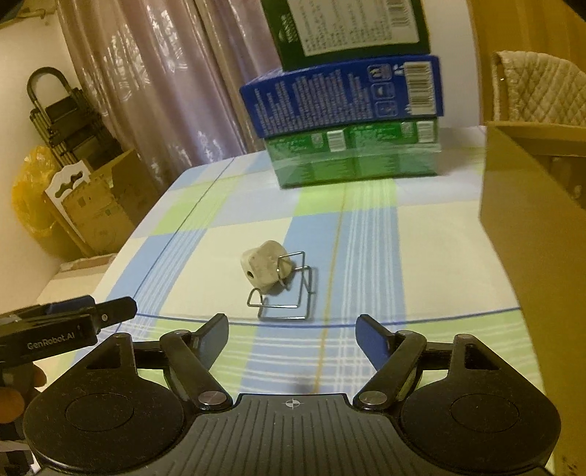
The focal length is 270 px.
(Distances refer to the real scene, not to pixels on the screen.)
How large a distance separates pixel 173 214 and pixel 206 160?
3.868 feet

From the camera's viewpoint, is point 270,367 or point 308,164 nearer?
point 270,367

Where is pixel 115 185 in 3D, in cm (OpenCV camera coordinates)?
(-70.6, -27.4, 91.0)

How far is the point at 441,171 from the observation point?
37.0 cm

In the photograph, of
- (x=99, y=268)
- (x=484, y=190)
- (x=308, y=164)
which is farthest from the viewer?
(x=99, y=268)

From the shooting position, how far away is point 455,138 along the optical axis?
0.44m

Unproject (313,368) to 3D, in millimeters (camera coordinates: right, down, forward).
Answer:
(19, 99, 220)

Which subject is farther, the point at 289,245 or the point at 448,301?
the point at 289,245

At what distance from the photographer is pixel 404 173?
0.38 metres

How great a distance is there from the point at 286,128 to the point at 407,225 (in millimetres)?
215

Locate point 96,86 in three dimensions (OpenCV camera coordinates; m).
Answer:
(-1.280, -1.099, 1.205)

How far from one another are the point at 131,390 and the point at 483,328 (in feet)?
0.83

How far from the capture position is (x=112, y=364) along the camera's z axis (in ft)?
0.22

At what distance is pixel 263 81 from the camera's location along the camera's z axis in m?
0.32

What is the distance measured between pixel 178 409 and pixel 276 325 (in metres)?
0.22

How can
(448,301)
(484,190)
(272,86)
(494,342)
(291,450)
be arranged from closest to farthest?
1. (291,450)
2. (494,342)
3. (448,301)
4. (484,190)
5. (272,86)

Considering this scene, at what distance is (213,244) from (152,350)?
325 mm

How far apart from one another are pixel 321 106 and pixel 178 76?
1303mm

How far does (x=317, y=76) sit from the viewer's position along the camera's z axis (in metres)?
0.30

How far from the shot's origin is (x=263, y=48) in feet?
3.43

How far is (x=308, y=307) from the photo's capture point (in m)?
0.27

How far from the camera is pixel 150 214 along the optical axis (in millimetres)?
550

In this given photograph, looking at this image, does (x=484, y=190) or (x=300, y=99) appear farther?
(x=300, y=99)
